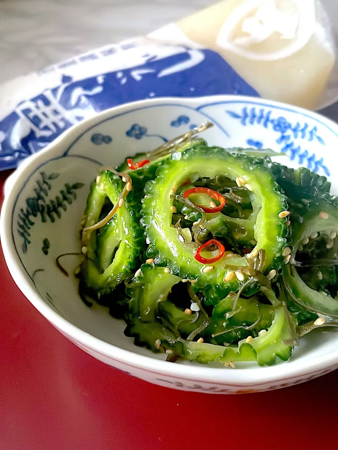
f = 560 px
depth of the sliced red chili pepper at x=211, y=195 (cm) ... 15
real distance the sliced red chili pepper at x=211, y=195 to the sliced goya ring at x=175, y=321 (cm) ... 3
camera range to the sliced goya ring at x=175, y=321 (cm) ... 15
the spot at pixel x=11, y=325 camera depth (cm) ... 17
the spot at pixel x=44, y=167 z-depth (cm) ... 16
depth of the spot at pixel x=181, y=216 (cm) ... 15
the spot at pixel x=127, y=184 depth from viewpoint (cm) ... 15
